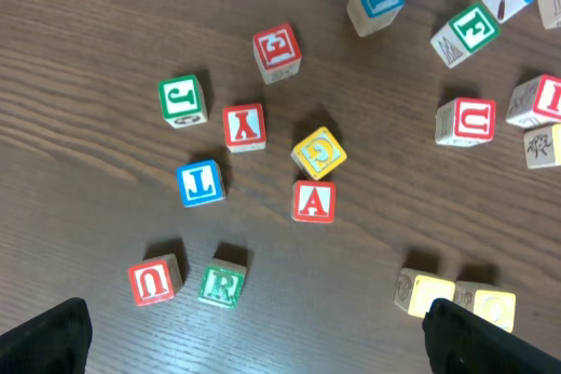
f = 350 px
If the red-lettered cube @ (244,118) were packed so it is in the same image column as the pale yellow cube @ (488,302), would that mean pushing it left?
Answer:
no
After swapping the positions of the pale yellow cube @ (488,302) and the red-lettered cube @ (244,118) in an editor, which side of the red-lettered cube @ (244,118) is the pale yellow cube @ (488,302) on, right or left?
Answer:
left
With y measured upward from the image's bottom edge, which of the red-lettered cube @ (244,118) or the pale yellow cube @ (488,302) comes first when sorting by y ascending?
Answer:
the pale yellow cube
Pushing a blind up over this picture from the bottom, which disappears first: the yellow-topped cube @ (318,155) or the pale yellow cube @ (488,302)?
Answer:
the pale yellow cube
